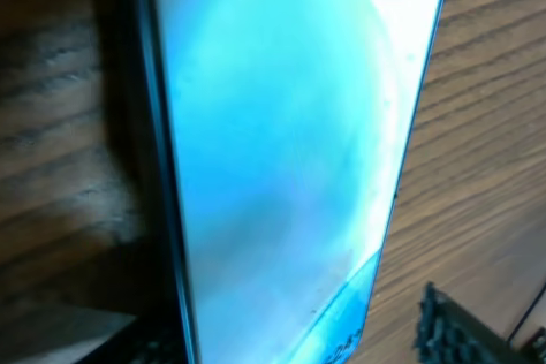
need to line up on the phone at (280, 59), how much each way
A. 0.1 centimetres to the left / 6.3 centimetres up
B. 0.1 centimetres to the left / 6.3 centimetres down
A
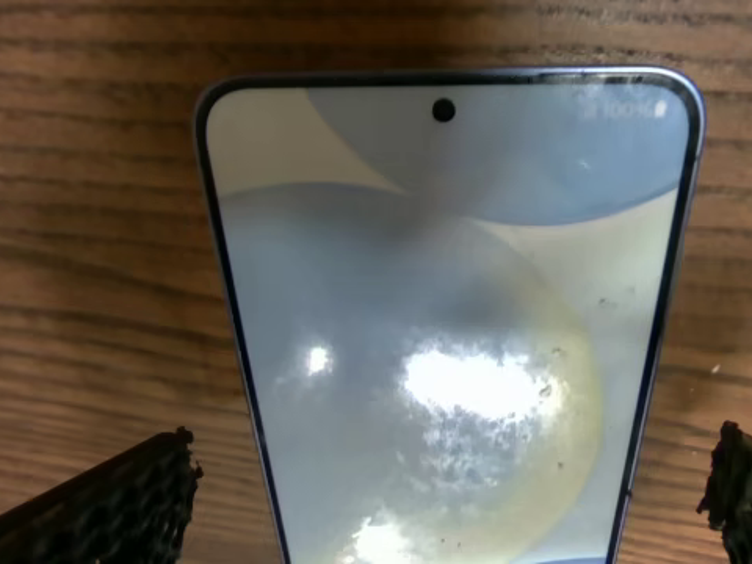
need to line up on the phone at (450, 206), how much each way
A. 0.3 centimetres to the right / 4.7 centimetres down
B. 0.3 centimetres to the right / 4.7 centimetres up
B
